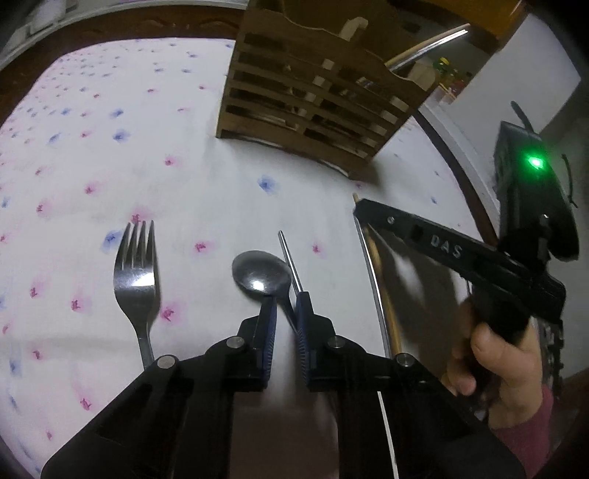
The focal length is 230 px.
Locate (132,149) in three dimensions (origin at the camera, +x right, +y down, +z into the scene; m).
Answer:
(-0.117, -0.072, 0.137)

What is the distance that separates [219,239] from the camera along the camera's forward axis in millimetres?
134

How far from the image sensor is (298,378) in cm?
11.3

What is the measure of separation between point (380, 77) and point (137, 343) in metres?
0.222

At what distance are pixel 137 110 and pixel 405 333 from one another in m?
0.308

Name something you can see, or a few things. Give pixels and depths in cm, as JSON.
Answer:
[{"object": "metal chopstick", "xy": [291, 262], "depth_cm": 14.5}, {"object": "fork", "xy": [134, 273], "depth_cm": 10.2}, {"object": "wooden slatted utensil holder", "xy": [320, 100], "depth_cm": 14.3}, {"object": "metal spoon", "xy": [261, 275], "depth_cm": 12.5}]

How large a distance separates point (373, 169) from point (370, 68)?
0.135m

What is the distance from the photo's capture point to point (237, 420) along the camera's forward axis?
3.57 inches

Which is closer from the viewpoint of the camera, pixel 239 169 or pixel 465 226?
pixel 239 169

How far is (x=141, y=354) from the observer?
8.9cm

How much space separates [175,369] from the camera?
0.063 metres

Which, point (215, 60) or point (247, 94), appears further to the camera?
point (215, 60)

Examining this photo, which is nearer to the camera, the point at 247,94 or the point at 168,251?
the point at 168,251

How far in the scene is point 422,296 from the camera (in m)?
0.179

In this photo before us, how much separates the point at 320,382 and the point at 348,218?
142mm

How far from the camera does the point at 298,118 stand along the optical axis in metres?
0.159

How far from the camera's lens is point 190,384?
0.062 metres

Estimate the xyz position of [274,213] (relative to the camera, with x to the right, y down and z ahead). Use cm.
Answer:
(-0.6, -2.0, 15.8)
